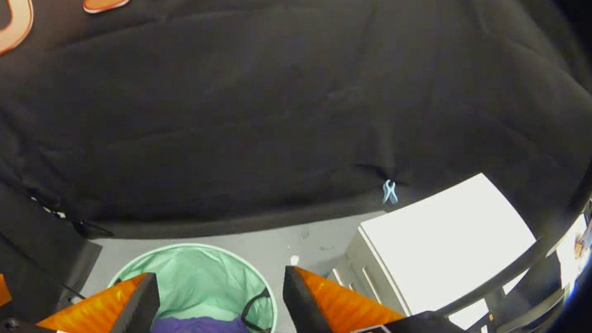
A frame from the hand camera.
Q1. Taking depth into account, what's the distance between pixel 47,66 and pixel 122,326, in mm? Just the number.
A1. 764

Q2. How far is pixel 47,66 from where the picture was taken, in mm? Just the number.
A2. 415

Q3. Pixel 416,100 or pixel 363,47: which one is farther away from the camera?
A3. pixel 416,100

Q4. depth of pixel 232,122
Use mm. Just the number.
A4. 800

Q5. pixel 118,144 further than 900 millimeters from cam
A5. nope

Q6. Depth of pixel 179,36 from the viewer, in mm? Just the number.
A6. 545

Q7. quick q: pixel 122,326 under 200 millimeters from the cam?
A7. yep

